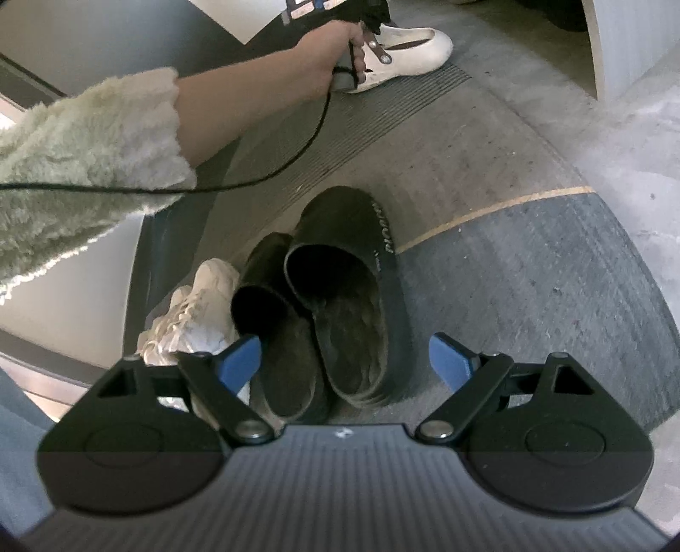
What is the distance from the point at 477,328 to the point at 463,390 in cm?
21.3

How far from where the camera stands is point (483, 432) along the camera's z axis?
0.176 feet

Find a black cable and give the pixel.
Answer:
[256, 182]

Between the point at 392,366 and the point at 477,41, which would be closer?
the point at 392,366

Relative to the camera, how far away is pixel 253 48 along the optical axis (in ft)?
2.76

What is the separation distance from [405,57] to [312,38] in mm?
221

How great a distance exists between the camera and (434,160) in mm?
359

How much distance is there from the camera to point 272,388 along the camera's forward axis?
0.35 m

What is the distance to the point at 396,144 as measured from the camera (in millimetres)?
408

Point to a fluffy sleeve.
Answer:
[85, 170]

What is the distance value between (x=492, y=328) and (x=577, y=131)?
237 millimetres

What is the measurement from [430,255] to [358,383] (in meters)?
0.15

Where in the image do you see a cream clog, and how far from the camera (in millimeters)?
(408, 51), 401 millimeters

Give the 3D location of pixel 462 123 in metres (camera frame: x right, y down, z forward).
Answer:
(0.145, -0.188, 0.351)

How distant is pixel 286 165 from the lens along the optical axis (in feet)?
1.86

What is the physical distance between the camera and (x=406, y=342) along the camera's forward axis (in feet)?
0.98

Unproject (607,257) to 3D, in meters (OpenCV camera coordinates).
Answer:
(0.228, -0.012, 0.208)

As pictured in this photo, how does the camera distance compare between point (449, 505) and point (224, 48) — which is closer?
point (449, 505)

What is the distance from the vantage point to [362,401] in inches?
11.02

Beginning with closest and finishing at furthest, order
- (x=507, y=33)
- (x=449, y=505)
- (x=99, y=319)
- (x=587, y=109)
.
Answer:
(x=449, y=505) < (x=587, y=109) < (x=507, y=33) < (x=99, y=319)

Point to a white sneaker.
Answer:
(191, 314)
